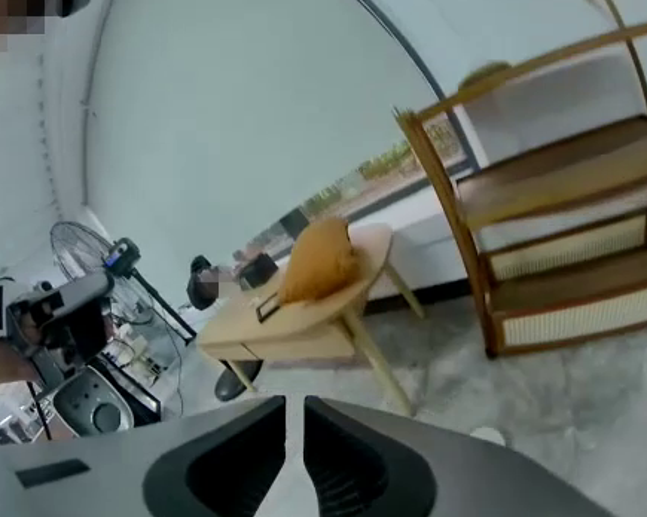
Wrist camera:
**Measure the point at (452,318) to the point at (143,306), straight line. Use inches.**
Best guess: 128 inches.

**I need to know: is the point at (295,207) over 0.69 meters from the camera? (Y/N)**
Y

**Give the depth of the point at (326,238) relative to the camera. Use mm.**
Estimated at 538 millimeters.

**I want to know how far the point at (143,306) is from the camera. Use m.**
Its depth is about 2.35 meters.

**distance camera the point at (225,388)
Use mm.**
1149 millimeters or so.

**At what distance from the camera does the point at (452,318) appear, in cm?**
Looks like 79 centimeters.

